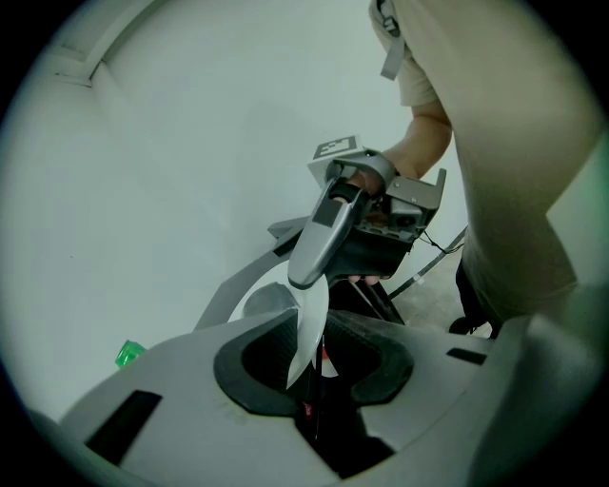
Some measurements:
distance from camera to the point at (248, 186) (cm): 53.9
d(the point at (372, 169), the point at (193, 158)) (cm): 69.2
the point at (291, 140) camera depth (cm): 50.5
closer to camera (the point at (387, 224) vs the point at (193, 158)): point at (387, 224)
the point at (380, 219) depth (from camera) (cm): 14.7
viewer distance to the point at (372, 169) (cm): 11.0
straight-line distance the point at (345, 208) to the point at (248, 186) (cm): 53.7
